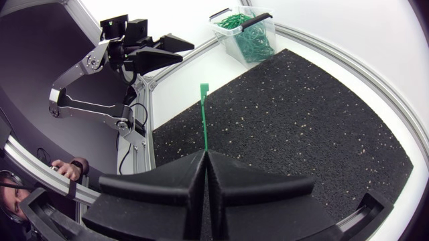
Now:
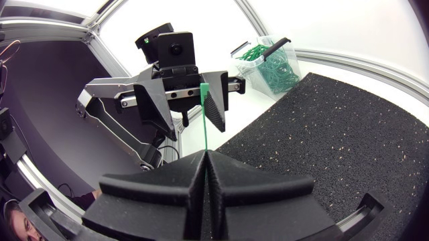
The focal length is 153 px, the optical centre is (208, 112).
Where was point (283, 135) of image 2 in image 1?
[251, 103]
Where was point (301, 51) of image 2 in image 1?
[279, 26]
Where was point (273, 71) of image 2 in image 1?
[250, 41]
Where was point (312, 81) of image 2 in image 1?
[287, 57]
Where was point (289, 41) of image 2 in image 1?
[270, 16]
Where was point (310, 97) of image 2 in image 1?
[281, 72]
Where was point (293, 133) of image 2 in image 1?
[260, 103]
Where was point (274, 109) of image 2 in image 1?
[245, 77]
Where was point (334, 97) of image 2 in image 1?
[305, 77]
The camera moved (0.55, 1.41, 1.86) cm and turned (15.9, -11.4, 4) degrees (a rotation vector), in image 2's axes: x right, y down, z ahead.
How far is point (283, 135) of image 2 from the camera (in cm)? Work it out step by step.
In image 1: (251, 103)
Lens distortion: too large to triangulate
Estimated depth ≈ 35.4 cm
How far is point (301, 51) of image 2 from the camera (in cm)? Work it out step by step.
In image 1: (279, 26)
Lens distortion: too large to triangulate
Estimated depth ≈ 54.3 cm
